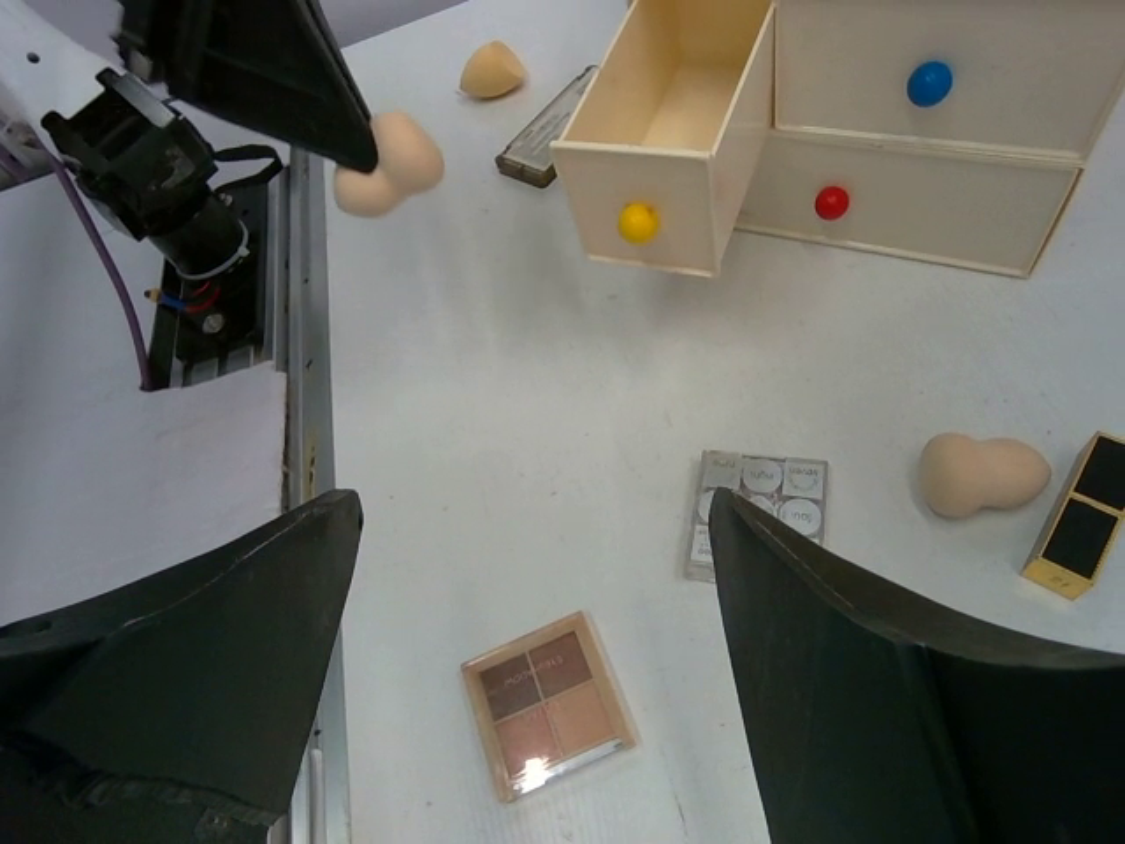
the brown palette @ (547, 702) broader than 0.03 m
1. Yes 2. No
1.

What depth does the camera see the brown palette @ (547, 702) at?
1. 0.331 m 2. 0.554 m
1.

